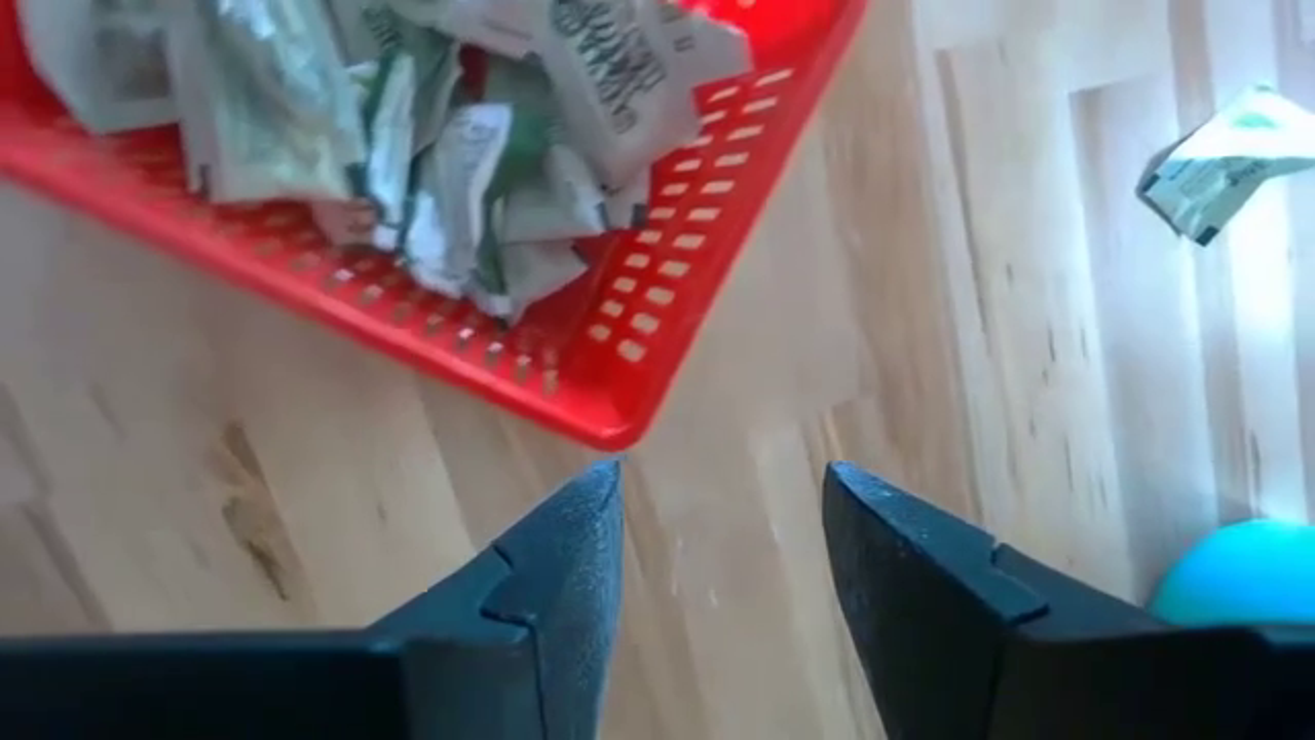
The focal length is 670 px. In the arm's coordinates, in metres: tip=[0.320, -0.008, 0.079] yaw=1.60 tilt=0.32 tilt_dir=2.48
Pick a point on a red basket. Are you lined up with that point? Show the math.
Red basket: pixel (578, 368)
Spot straight below the gripper: (640, 398)
Error right in the image ≈ -0.020 m
Error up in the image ≈ 0.013 m
Image right, in the arm's axes = (cos(yaw), sin(yaw)) = (cos(1.60), sin(1.60)) = (-0.029, 1.000)
Image up, in the arm's axes = (-sin(yaw), cos(yaw)) = (-1.000, -0.029)
Move = error right × image right + error up × image up = -0.020 × (-0.029, 1.000) + 0.013 × (-1.000, -0.029) = (-0.012, -0.020) m
New position = tip + move = (0.320, -0.008) + (-0.012, -0.020) = (0.308, -0.028) m
Length of the move = √((-0.012)² + (-0.020)²) = 0.023 m
Lined up (within 0.02 m)? 0.023 ≥ 0.02, so no
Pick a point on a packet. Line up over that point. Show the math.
Packet: pixel (1254, 144)
Spot straight below the gripper: (640, 398)
Error right in the image ≈ 0.222 m
Error up in the image ≈ 0.086 m
Image right, in the arm's axes = (cos(yaw), sin(yaw)) = (cos(1.60), sin(1.60)) = (-0.029, 1.000)
Image up, in the arm's axes = (-sin(yaw), cos(yaw)) = (-1.000, -0.029)
Move = error right × image right + error up × image up = 0.222 × (-0.029, 1.000) + 0.086 × (-1.000, -0.029) = (-0.092, 0.220) m
New position = tip + move = (0.320, -0.008) + (-0.092, 0.220) = (0.228, 0.212) m
Length of the move = √((-0.092)² + 0.220²) = 0.238 m
Lined up before moving (within 0.02 m)? 0.238 ≥ 0.02, so no
